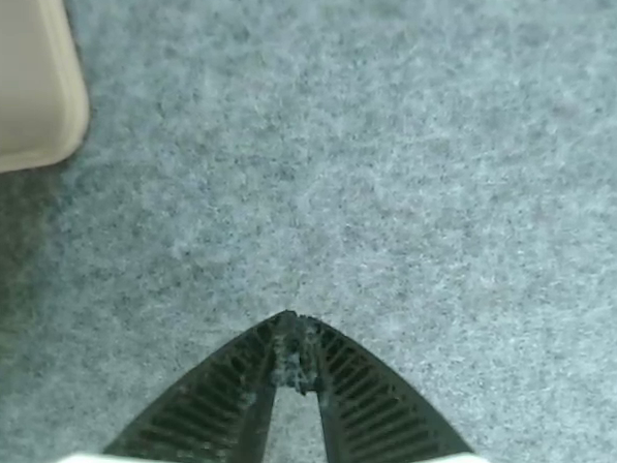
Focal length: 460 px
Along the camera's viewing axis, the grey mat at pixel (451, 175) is 14.1 cm out.
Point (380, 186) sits 14.4 cm from the camera.
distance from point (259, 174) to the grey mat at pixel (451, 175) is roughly 5.9 cm
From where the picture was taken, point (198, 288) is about 15.7 cm away.
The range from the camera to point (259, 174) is 14.8 cm.
